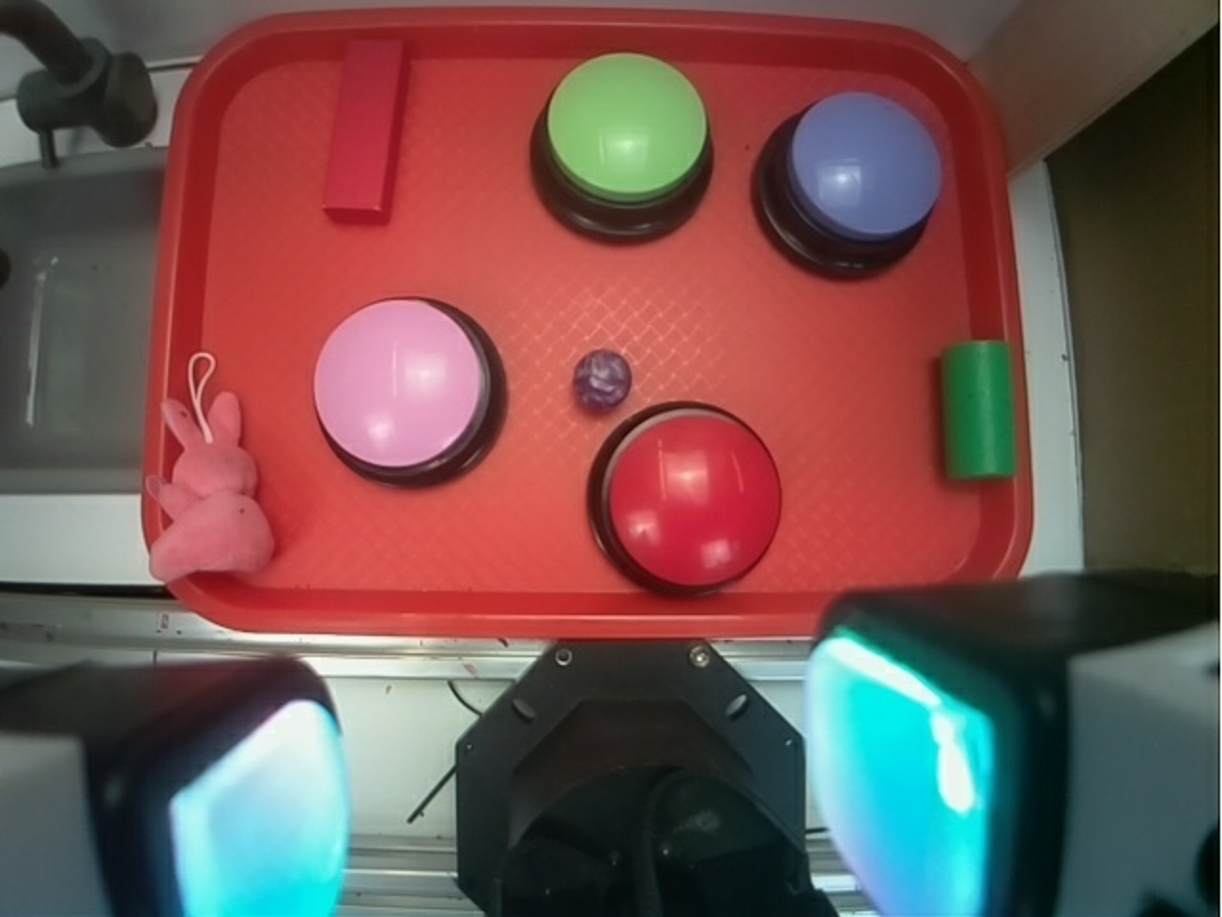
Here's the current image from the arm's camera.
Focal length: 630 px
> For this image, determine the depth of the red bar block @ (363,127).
11.6 inches
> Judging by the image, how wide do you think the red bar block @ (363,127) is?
1.3 inches
